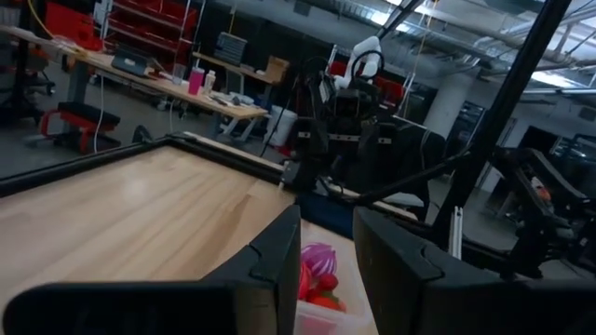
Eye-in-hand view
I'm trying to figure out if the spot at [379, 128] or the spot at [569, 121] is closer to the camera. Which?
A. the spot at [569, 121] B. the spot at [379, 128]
B
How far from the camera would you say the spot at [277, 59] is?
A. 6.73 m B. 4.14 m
B
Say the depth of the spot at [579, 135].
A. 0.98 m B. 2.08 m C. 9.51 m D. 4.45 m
D
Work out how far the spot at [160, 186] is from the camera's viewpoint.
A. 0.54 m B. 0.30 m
A
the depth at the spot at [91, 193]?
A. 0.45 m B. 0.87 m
A
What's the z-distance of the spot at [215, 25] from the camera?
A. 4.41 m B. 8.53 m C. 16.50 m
A
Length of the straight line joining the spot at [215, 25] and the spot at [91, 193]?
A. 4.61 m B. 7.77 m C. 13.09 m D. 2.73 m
A
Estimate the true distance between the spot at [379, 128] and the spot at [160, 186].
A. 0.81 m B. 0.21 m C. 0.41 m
C
